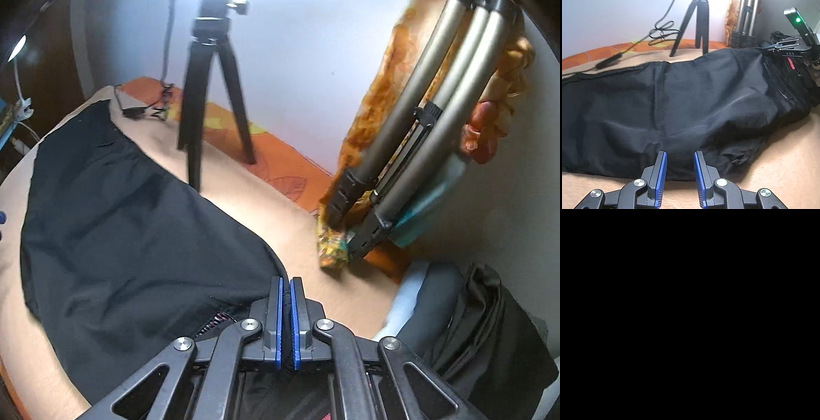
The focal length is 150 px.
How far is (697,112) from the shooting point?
0.232 metres

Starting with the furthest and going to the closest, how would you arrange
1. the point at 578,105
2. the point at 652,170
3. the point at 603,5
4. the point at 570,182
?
1. the point at 603,5
2. the point at 578,105
3. the point at 570,182
4. the point at 652,170

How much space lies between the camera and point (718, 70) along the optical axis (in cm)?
32.0

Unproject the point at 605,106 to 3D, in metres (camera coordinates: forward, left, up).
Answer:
(0.211, 0.143, 0.000)

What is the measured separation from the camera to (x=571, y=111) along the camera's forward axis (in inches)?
7.44

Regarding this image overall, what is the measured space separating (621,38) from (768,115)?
1.414ft

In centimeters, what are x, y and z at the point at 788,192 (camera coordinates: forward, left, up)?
(16.6, -17.0, -14.2)

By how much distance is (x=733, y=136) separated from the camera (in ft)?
0.639

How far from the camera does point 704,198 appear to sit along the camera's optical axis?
67 mm

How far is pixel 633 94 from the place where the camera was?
0.778 feet

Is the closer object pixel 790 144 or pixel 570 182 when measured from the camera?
pixel 570 182

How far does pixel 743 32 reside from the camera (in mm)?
400

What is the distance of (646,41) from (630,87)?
0.221 m

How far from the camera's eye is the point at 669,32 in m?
0.302

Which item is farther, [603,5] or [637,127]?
[603,5]

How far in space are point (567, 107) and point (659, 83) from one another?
7.34 inches

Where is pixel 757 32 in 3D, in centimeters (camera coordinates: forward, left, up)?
(48.3, -27.0, 29.6)

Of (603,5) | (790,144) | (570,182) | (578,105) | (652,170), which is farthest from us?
(603,5)

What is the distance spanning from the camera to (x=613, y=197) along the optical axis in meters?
0.059

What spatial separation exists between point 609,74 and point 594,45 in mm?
194

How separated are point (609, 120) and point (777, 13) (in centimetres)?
67.4

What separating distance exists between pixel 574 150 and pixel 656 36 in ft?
0.948

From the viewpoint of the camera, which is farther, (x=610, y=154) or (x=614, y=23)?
(x=614, y=23)
